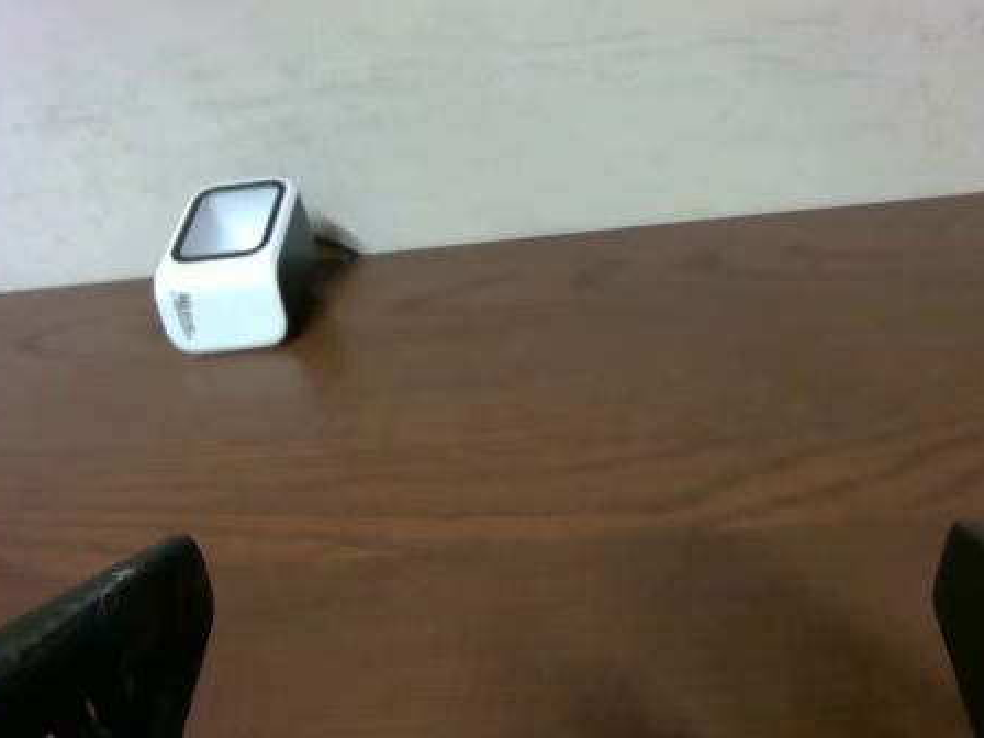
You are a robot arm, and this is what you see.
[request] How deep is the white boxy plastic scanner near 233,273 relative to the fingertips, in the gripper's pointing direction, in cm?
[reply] 37.0 centimeters
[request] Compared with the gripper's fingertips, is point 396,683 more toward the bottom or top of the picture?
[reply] bottom
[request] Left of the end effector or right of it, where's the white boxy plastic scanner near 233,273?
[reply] left
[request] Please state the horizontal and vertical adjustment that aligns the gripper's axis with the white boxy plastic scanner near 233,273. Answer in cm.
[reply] left by 21.9 centimeters; down by 8.3 centimeters
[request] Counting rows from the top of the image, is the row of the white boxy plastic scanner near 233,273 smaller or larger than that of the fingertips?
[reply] smaller
